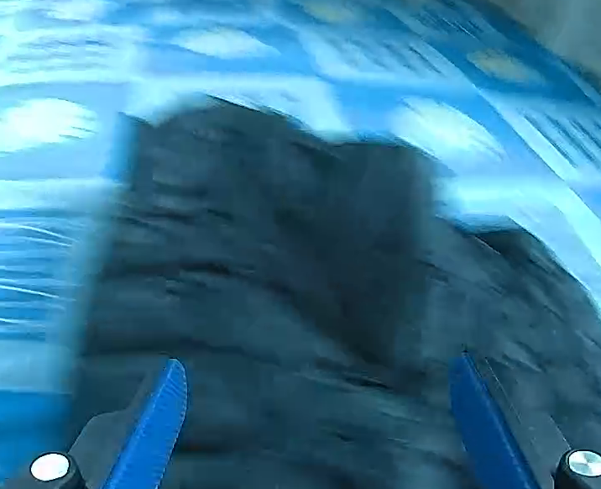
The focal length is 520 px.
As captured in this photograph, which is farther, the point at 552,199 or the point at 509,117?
the point at 509,117

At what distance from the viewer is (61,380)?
0.997 feet

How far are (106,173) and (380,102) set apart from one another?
363 mm

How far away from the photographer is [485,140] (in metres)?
0.614

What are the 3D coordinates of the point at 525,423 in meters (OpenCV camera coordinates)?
(0.041, 0.033, 0.084)

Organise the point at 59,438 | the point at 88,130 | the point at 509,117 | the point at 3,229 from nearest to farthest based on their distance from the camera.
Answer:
the point at 59,438, the point at 3,229, the point at 88,130, the point at 509,117

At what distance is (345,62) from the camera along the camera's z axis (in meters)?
0.731

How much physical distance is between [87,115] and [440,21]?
762 millimetres

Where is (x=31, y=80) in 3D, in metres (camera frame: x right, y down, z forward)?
(-0.360, -0.215, 0.588)

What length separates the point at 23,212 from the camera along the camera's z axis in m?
0.408

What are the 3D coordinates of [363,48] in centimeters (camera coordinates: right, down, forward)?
(10.2, -31.8, 78.3)

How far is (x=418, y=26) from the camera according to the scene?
0.916 meters

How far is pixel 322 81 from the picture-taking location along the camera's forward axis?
26.37 inches

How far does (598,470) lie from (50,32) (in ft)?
2.896

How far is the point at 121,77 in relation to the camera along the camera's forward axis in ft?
2.009

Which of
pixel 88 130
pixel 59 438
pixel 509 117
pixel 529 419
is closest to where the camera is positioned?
pixel 529 419

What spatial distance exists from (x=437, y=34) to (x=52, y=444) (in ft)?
3.038

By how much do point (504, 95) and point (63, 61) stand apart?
0.667 meters

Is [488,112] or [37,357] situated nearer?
[37,357]

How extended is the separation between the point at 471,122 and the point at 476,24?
0.499m

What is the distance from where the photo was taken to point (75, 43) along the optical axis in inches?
26.98

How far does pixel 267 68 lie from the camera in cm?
67.9

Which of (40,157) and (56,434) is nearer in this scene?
(56,434)
